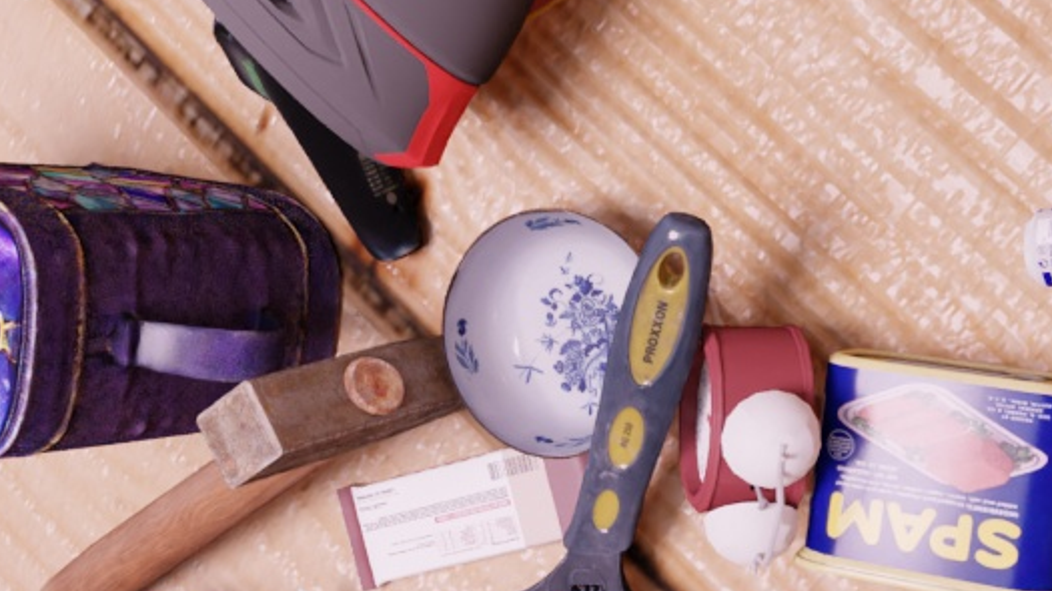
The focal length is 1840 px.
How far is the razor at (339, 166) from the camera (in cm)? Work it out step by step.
Edge pixels: (218, 25), (395, 261)
Physical size parallel to the image plane ≈ 14.6 cm
Apparent size = √((395 - 218)² + (261 - 25)²) = 295 px
Distance from the camera = focal length × physical size / apparent size = 1840 × 14.6 / 295 = 91.1 cm
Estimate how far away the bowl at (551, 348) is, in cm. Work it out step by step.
Edge pixels: (539, 210), (540, 456)
Physical size parallel to the image plane ≈ 11.5 cm
Apparent size = √((540 - 539)² + (456 - 210)²) = 246 px
Distance from the camera = focal length × physical size / apparent size = 1840 × 11.5 / 246 = 86.0 cm
